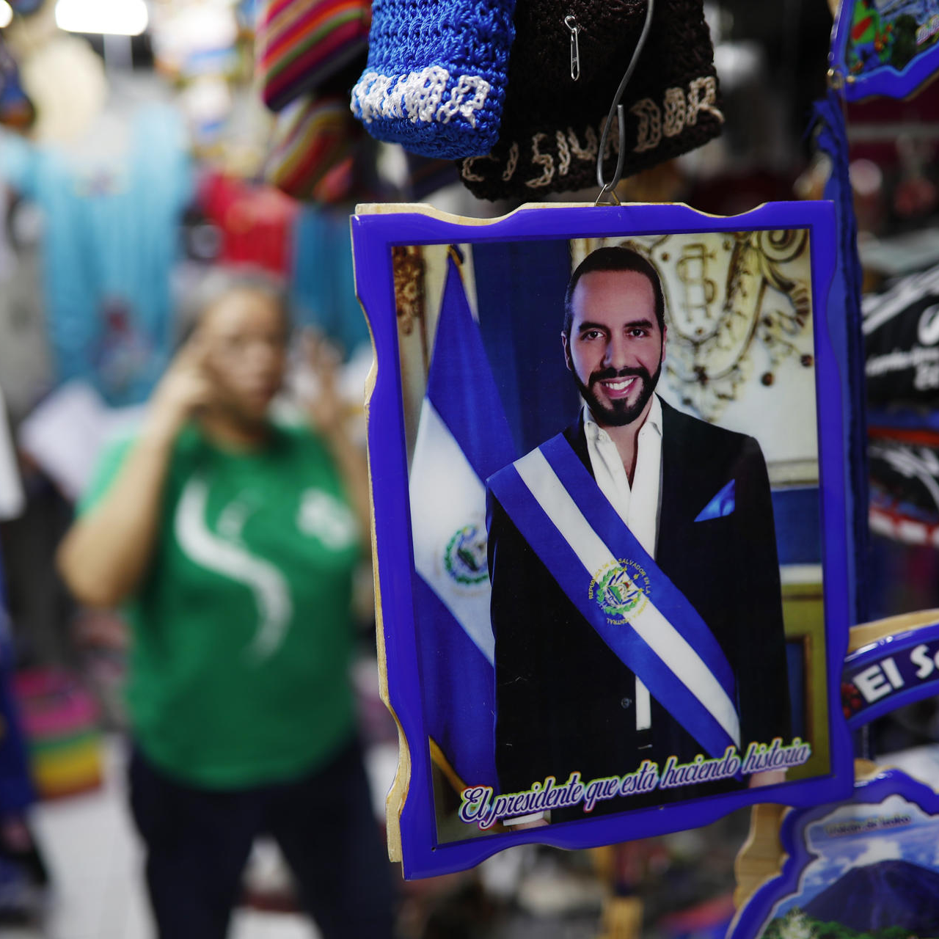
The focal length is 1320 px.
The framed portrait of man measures 22 centimeters across.
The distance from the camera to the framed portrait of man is 62 centimeters.
